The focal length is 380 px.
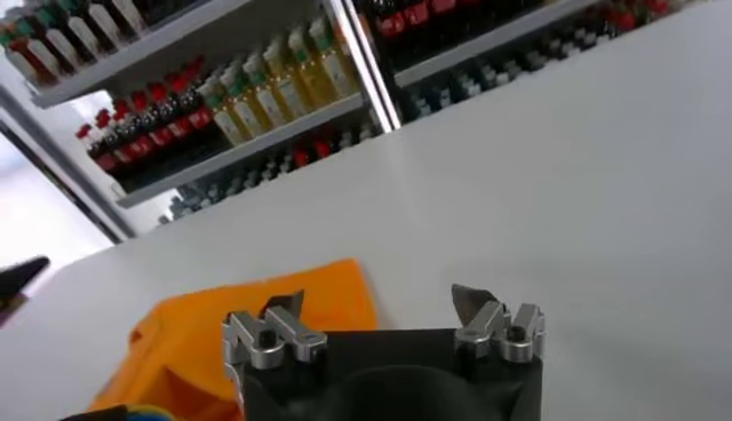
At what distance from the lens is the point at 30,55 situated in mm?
1052

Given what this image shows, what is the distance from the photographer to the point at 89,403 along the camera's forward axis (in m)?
0.387

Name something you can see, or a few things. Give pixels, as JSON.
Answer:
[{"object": "shirt", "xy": [195, 334]}]

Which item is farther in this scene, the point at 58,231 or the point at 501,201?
the point at 58,231

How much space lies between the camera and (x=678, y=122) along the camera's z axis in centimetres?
35.1

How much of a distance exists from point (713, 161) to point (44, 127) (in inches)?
93.44

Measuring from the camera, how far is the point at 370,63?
92.1cm

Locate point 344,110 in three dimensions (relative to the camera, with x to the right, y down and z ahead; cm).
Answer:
(-7.4, -30.3, 109.6)

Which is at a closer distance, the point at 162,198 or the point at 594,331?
the point at 594,331

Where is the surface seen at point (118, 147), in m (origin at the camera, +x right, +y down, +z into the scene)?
(-0.771, -0.208, 1.150)

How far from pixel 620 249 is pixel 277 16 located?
129.2 centimetres

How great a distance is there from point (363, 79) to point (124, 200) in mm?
902

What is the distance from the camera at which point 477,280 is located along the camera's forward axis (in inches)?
12.08

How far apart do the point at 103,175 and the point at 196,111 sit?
1187 millimetres

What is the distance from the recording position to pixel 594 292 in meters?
0.259

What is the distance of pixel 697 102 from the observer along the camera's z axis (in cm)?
36.1

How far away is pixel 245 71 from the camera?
1.054 m

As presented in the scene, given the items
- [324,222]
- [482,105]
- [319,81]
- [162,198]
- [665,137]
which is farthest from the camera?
[162,198]
